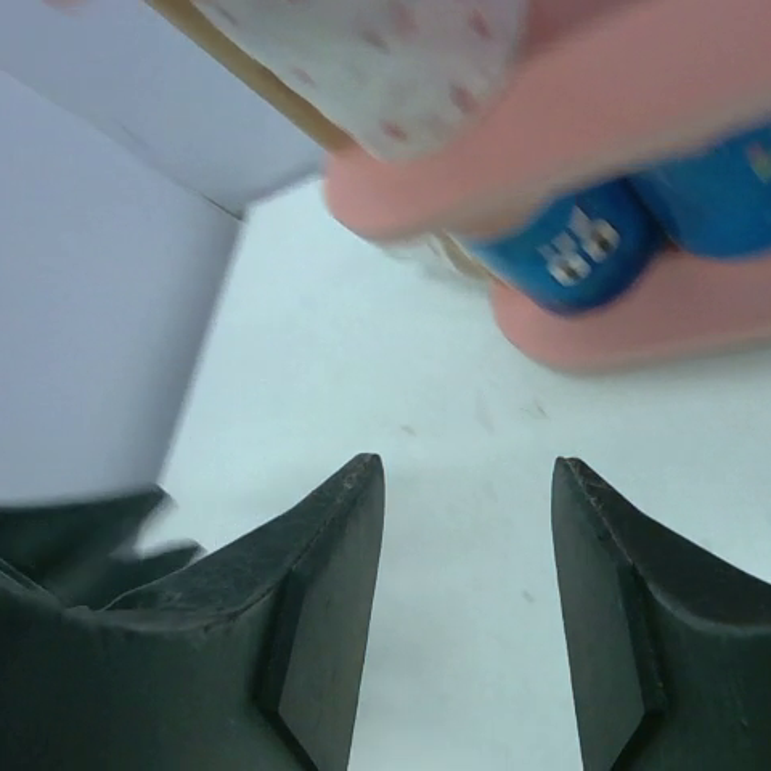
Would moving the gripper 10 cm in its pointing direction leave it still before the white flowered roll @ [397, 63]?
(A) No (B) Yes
B
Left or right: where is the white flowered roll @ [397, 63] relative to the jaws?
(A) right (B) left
B
